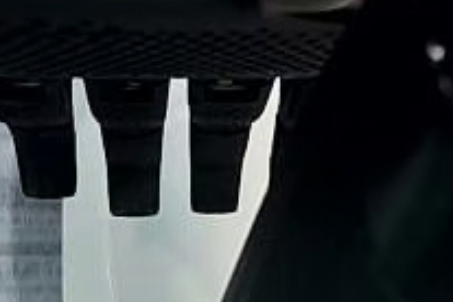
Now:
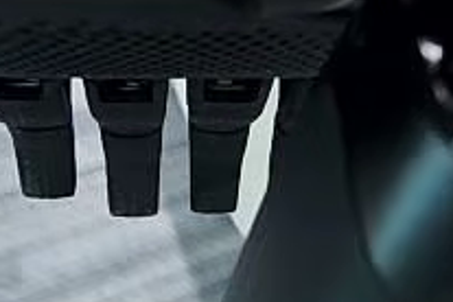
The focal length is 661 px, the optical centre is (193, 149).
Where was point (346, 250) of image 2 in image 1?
on the gripper
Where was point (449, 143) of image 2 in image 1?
on the gripper
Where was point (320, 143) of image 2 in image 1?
on the gripper
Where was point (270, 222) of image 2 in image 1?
on the gripper
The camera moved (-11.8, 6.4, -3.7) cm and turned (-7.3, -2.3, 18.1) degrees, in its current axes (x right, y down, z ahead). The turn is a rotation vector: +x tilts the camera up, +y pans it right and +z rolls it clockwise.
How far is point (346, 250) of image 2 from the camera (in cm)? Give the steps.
In image 1: it moves with the camera, so can't triangulate
Depth by eye ≈ 6.2 cm
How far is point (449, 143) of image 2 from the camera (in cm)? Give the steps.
In image 1: it moves with the camera, so can't triangulate
Depth by eye ≈ 5.6 cm
